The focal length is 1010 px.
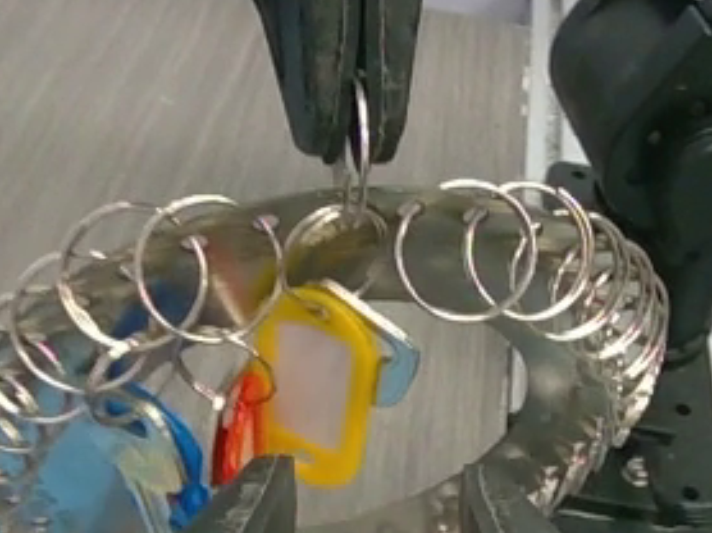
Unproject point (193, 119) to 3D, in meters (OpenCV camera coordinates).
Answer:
(-0.079, -0.071, 0.505)

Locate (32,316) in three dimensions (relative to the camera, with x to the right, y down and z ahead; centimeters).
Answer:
(-5.3, 0.9, 16.8)

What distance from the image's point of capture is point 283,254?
156 millimetres

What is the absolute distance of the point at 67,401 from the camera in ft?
0.55

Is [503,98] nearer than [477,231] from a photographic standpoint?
No

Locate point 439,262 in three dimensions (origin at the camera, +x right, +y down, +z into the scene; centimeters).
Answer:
(1.3, 0.0, 15.8)

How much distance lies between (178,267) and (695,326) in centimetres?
27.8

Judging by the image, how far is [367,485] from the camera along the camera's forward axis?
0.35 metres

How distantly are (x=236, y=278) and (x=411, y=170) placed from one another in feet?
1.12

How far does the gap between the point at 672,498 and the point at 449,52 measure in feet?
1.02

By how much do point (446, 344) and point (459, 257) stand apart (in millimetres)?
254

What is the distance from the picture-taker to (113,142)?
483 millimetres

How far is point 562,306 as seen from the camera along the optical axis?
0.16 m

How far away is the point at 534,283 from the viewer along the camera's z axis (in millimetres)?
163

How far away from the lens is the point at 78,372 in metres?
0.17

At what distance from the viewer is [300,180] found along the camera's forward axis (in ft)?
1.57

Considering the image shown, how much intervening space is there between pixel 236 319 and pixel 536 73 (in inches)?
17.49

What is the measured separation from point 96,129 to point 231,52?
0.10 meters

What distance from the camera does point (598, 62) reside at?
0.34 metres
